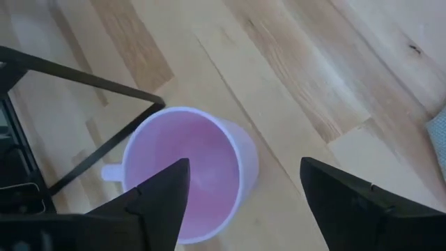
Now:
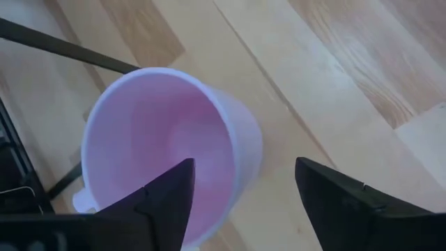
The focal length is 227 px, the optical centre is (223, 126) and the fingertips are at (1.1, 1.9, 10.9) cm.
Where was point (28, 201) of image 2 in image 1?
[32, 195]
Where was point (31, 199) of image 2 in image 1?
[35, 194]
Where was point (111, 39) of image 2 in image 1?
[115, 63]
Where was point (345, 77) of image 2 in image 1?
[293, 102]
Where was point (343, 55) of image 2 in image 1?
[291, 85]
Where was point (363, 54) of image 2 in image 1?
[305, 86]
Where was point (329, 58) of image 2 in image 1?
[282, 87]
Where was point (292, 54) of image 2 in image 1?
[255, 83]
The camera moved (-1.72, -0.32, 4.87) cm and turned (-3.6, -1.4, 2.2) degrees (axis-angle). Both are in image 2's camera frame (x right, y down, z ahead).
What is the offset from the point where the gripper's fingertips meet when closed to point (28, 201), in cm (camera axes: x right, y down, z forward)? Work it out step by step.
In image 1: (32, 195)
Lens distortion: small
Corrected for the turn = (32, 195) rotated by (3.6, 1.4, -2.2) degrees = (47, 185)
Parallax in x = 47 - 28 = 19 px
Pixels from centre = 47 - 223 = -176 px
Depth = (focal length * move right - pixels from centre * move ahead) / parallax = (227 * (-1.72) - (-176) * 4.87) / 19 = (-390.44 - (-857.12)) / 19 = 466.68 / 19 = 24.6 cm
Right of the camera ~ -21.5 cm
Down from the camera ~ 8.2 cm
From the fingertips = (right, down, depth) - fingertips = (-21.5, 8.2, 24.6) - (1.1, 1.9, 10.9) = (-22.6, 6.3, 13.7) cm
Between the fingers? no
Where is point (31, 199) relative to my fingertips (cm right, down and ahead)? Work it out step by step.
In image 1: (35, 194)
Lens distortion: small
Corrected for the turn = (35, 194) rotated by (3.6, 1.4, -2.2) degrees = (50, 184)
Parallax in x = 50 - 31 = 19 px
Pixels from centre = 50 - 223 = -173 px
Depth = (focal length * move right - pixels from centre * move ahead) / parallax = (227 * (-1.72) - (-173) * 4.87) / 19 = (-390.44 - (-842.51)) / 19 = 452.07 / 19 = 23.8 cm
Right of the camera ~ -20.5 cm
Down from the camera ~ 7.8 cm
From the fingertips = (right, down, depth) - fingertips = (-20.5, 7.8, 23.8) - (1.1, 1.9, 10.9) = (-21.6, 5.9, 12.9) cm
Between the fingers? no
